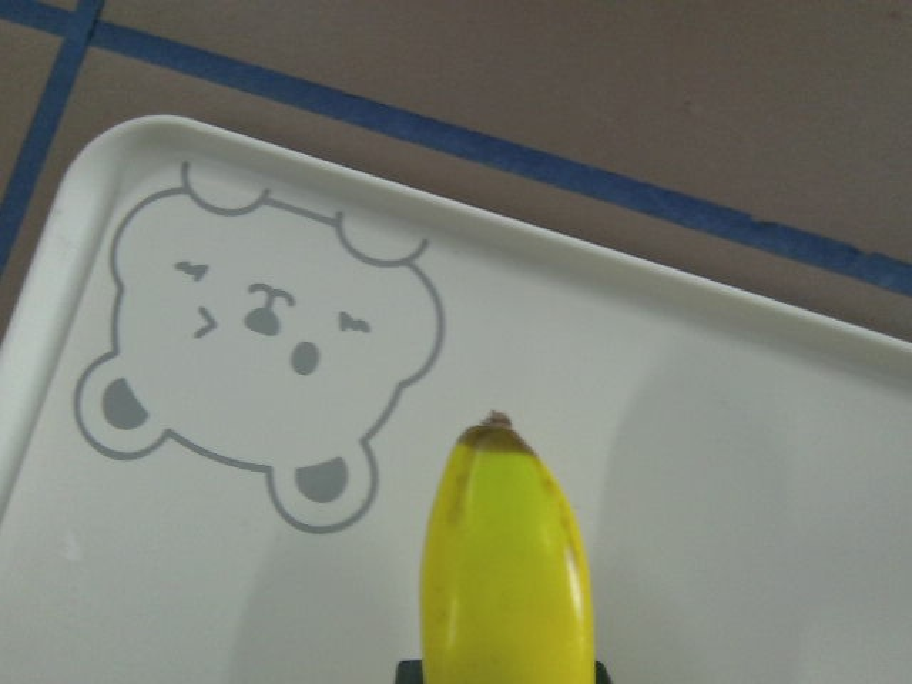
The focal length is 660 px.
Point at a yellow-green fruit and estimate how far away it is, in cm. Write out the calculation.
Location: (505, 570)
Opposite edges: (425, 548), (583, 548)
Size in pixels = 583 - 425 = 158 px
Physical size ≈ 3.1 cm
Distance from the camera = focal length · physical size / size in pixels = 660 · 3.1 / 158 = 12.9 cm
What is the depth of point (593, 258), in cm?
19.9
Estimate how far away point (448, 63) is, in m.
0.217
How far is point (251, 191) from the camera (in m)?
0.216
